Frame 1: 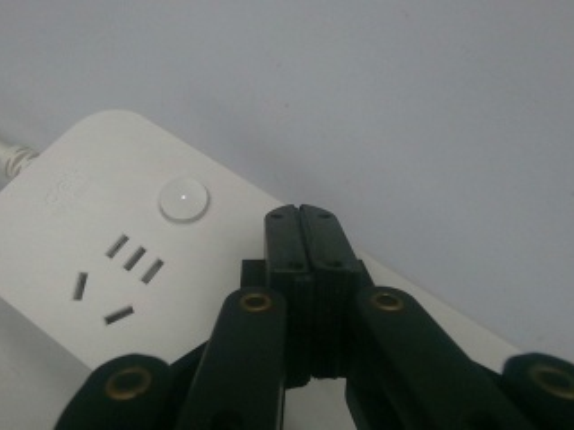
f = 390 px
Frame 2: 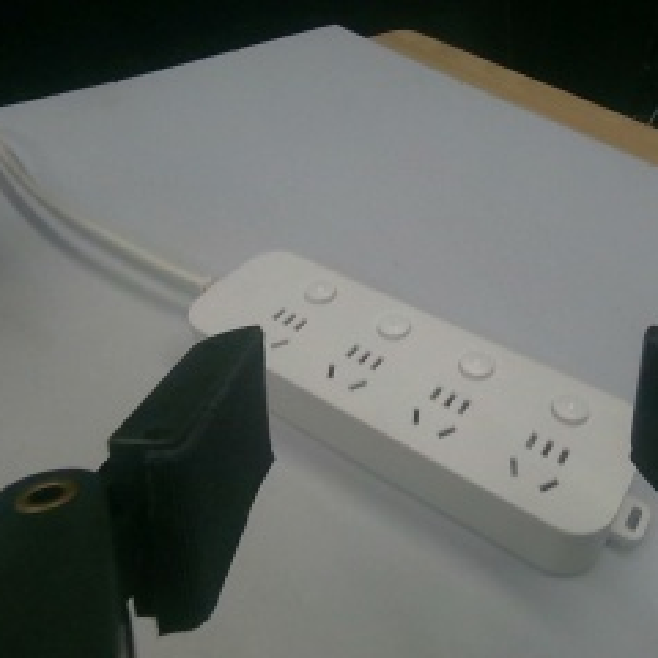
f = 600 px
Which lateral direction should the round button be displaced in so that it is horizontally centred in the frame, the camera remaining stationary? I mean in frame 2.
left
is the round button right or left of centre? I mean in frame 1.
left
